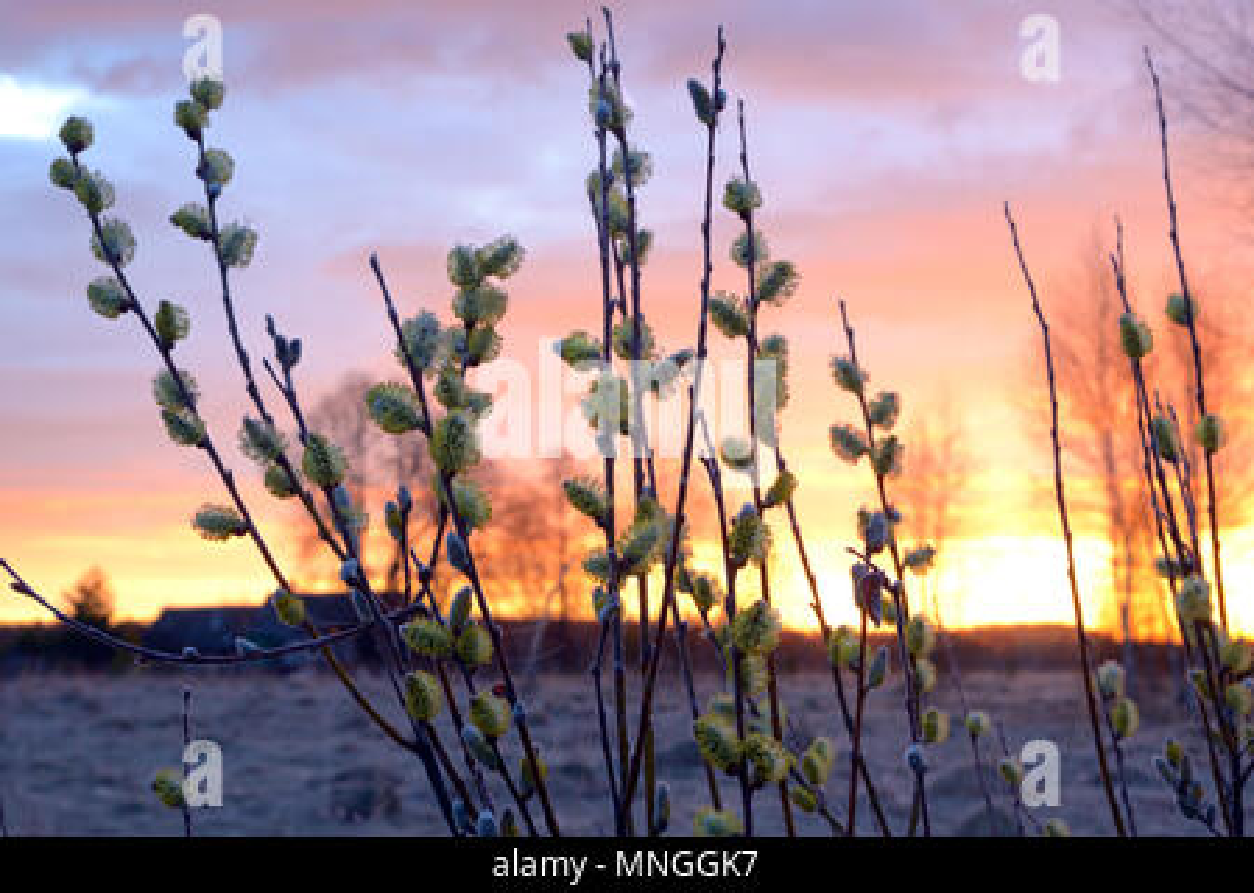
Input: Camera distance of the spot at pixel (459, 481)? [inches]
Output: 37.9 inches
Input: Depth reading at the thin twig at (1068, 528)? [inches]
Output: 47.2 inches
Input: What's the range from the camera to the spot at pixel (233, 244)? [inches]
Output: 45.6 inches
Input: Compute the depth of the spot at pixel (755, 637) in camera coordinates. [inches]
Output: 37.7 inches
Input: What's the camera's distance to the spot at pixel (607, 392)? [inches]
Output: 37.9 inches
